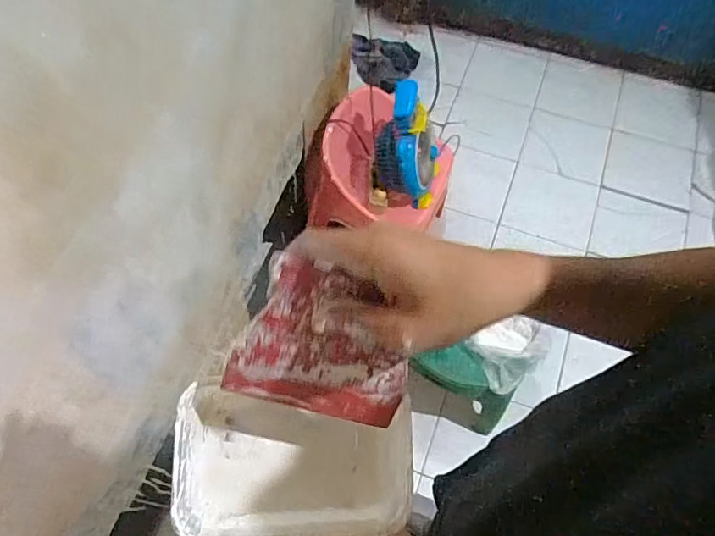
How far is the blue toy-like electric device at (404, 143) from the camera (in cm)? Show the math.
Edge pixels: (413, 79), (401, 199)
True size ≈ 31.8 cm
Apparent size = √((413 − 401)² + (199 − 79)²) = 121 px
Focal length ≈ 500 px
Distance from the camera = focal length × true size ÷ apparent size = 500 × 31.8 ÷ 121 = 131.4 cm
